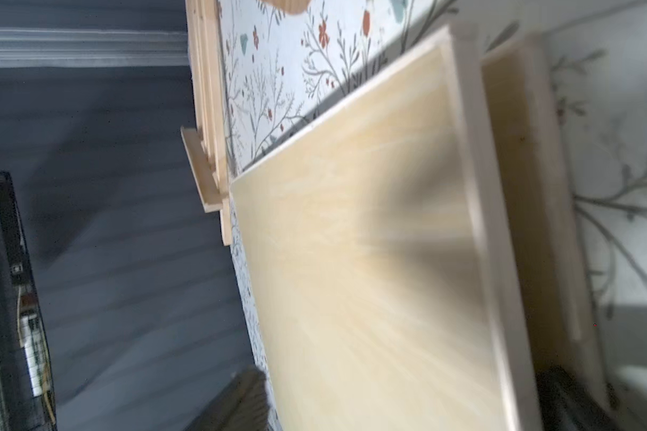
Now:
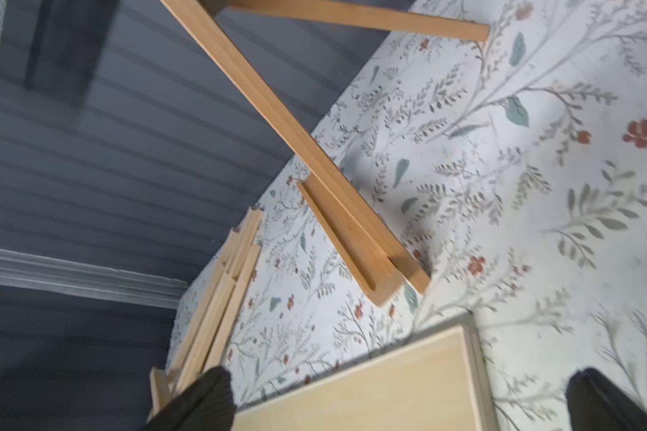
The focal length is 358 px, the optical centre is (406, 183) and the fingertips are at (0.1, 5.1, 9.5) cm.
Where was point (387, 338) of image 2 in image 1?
[363, 73]
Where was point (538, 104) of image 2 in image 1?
out of view
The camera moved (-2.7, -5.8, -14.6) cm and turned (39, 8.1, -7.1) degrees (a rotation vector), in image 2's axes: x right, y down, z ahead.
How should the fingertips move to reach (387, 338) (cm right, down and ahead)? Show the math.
In image 1: (363, 73)
Lens distortion: small
Without the rotation = (363, 73) rotated by (-39, -8.1, 7.1) degrees = (305, 319)
Disparity in x = 305 - 387 = -82 px
Pixels from centre = 305 - 406 = -101 px
Depth = (focal length * move right - pixels from centre * move ahead) / disparity = (358 * (-2.7) - (-101) * (-14.6)) / (-82) = (-966.6 - 1474.6) / (-82) = -2441.2 / (-82) = 29.8 cm
Right of the camera ≈ -1.6 cm
Down from the camera ≈ 12.0 cm
Offset = (right, down, depth) - fingertips = (-1.6, 12.0, 29.8) - (0.1, 5.1, 9.5) = (-1.7, 6.9, 20.3) cm
Between the fingers? no
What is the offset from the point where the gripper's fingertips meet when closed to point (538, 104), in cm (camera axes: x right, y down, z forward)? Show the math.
In image 1: out of view, so can't triangulate
Estimated depth ≈ 26.2 cm
Right of the camera ≈ 9.7 cm
Down from the camera ≈ -5.5 cm
Offset = (right, down, depth) - fingertips = (9.7, -5.5, 26.2) - (0.1, 5.1, 9.5) = (9.6, -10.6, 16.7) cm
Between the fingers? no
